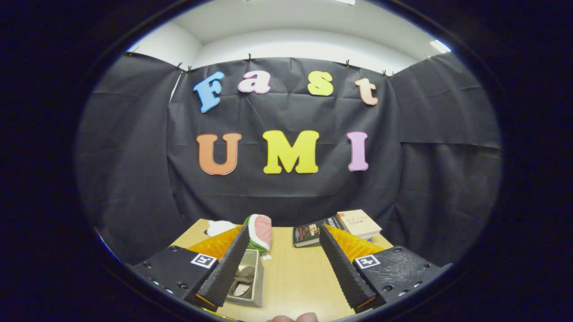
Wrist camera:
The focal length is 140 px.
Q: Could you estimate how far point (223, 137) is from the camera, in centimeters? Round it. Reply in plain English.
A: Looking through the camera, point (223, 137) is about 86 cm away.
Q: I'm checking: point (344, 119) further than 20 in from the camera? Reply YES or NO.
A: YES
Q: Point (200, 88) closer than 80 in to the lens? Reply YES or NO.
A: YES
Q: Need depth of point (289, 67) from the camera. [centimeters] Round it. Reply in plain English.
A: From the viewpoint of this photo, point (289, 67) is 84 cm away.
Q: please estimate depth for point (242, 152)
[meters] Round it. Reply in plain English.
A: The camera is separated from point (242, 152) by 0.88 m.
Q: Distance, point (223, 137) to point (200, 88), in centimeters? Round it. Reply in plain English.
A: The vector from point (223, 137) to point (200, 88) has a length of 56 cm.
